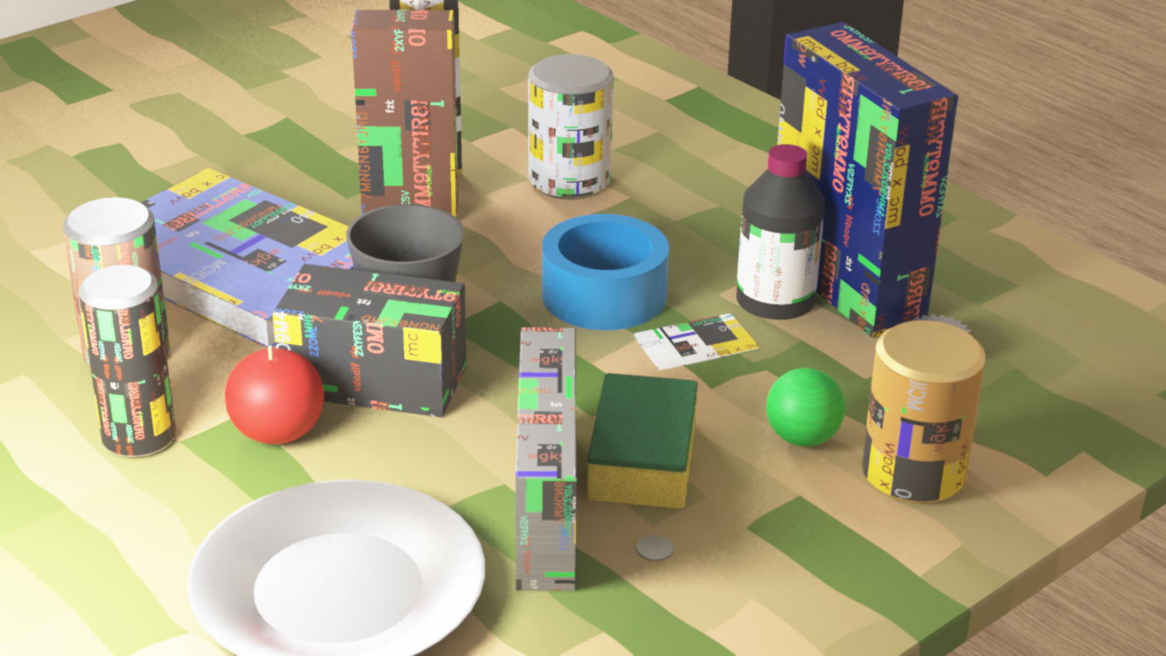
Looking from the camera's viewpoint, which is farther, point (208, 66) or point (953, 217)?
point (208, 66)

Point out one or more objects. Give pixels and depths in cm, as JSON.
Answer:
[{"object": "bottle", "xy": [780, 238], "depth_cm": 148.1}, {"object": "coin", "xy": [655, 548], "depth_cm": 127.9}]

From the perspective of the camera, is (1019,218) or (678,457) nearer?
(678,457)

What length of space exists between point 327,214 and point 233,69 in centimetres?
31.2

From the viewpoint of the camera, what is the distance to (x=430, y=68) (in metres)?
1.560

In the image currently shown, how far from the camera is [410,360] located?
4.527 feet

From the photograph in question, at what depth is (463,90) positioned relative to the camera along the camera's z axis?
6.099 feet

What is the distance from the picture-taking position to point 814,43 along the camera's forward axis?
58.41 inches

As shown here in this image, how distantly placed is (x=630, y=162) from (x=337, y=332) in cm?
45.1

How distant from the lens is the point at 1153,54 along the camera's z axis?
383.6 centimetres

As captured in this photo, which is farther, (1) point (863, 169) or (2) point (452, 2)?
(2) point (452, 2)

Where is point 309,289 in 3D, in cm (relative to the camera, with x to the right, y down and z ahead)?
(-20.3, -2.9, 140.7)

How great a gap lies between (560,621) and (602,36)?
2.945ft

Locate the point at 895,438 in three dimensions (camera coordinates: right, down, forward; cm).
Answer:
(21.4, 7.6, 130.1)

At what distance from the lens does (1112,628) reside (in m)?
2.401

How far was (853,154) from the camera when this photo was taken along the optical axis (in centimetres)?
145.8

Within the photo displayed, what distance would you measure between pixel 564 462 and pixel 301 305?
0.286 meters

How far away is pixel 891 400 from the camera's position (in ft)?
4.230
